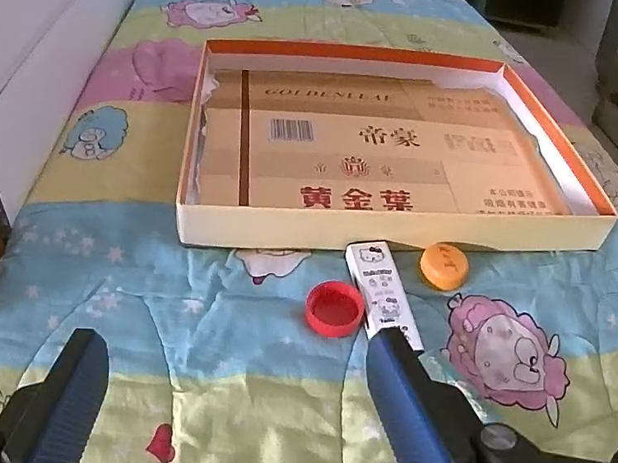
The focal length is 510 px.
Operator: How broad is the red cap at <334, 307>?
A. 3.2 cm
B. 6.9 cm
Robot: A
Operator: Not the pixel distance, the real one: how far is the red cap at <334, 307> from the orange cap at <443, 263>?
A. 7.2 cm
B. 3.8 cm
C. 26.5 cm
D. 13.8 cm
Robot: A
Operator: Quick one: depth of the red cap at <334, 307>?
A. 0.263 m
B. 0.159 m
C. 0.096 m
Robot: A
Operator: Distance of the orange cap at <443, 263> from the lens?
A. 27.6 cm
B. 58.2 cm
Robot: A
